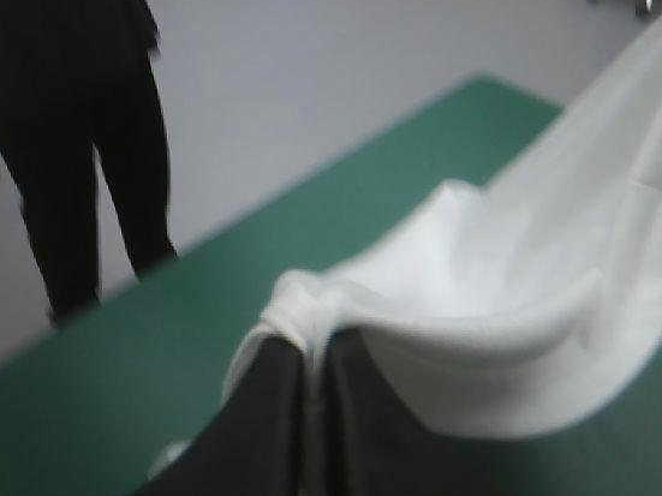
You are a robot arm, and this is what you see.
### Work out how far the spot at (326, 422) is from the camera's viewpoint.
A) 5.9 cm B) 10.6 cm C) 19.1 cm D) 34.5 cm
B

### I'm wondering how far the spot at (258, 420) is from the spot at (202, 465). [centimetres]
1.2 cm

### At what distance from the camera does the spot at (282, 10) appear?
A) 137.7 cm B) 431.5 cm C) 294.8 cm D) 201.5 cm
C

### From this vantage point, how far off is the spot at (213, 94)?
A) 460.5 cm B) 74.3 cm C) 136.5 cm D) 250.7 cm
D

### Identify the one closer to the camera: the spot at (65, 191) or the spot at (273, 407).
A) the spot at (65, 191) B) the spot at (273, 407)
B

